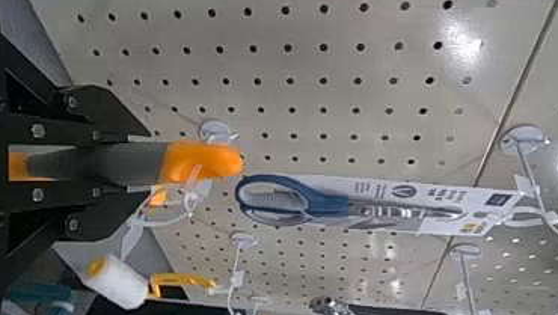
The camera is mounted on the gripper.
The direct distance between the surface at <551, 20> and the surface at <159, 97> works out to 12.5 inches.
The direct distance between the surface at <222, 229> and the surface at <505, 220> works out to 13.3 inches.
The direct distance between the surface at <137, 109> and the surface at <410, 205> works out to 10.5 inches.
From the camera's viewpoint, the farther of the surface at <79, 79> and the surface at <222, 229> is the surface at <222, 229>.
